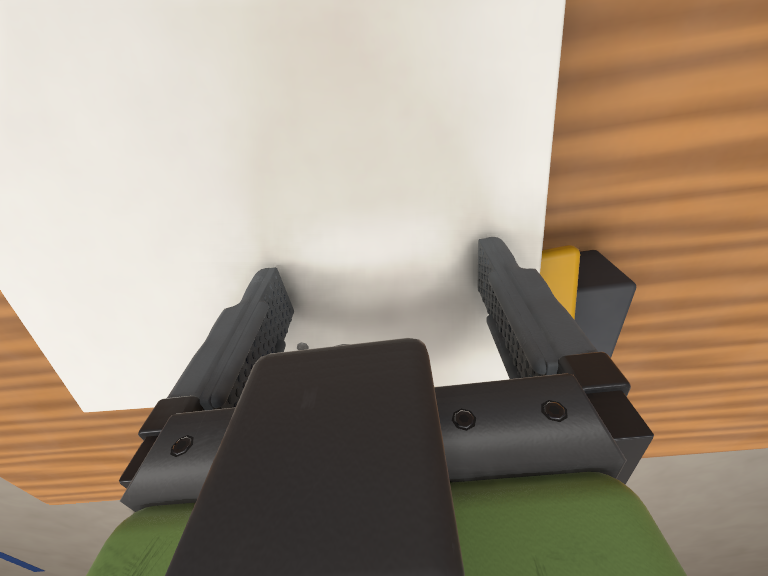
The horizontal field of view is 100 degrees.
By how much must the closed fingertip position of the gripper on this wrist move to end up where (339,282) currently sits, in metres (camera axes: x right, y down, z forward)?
(-0.020, 0.002, 0.004)

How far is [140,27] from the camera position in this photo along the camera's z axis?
4.74 inches

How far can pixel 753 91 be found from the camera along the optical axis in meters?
0.167

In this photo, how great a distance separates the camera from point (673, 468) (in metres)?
2.067

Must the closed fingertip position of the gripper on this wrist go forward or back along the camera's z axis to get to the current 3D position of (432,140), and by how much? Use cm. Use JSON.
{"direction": "back", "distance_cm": 2.4}

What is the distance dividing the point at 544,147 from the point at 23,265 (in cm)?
25.5

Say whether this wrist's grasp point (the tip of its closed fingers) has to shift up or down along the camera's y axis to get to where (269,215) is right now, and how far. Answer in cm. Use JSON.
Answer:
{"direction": "up", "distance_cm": 2.8}

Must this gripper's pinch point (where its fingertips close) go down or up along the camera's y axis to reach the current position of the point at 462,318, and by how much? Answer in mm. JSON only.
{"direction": "down", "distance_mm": 21}

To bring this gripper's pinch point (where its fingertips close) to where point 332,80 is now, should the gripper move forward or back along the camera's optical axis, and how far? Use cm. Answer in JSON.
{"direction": "back", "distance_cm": 3.2}

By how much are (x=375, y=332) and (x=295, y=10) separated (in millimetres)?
141

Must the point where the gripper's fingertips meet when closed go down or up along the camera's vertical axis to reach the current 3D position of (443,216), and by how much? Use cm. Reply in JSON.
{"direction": "up", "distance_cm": 2.8}

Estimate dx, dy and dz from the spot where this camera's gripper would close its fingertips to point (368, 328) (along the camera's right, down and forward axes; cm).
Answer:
(-0.6, 2.7, 1.6)

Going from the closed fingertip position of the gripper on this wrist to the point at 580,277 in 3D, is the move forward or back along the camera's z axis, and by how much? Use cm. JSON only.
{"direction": "forward", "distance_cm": 3.6}

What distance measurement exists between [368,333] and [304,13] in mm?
139

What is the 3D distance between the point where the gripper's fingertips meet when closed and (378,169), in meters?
0.050

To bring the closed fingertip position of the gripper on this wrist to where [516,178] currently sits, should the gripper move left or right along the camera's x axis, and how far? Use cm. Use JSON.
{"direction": "right", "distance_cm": 6.0}

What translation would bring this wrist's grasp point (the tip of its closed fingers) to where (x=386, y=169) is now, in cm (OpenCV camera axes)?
(0.3, -4.6, -1.9)

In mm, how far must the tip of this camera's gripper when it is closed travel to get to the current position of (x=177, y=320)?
113

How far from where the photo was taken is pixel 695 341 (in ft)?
0.884

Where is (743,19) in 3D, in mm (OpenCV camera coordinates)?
(168, -126, 150)
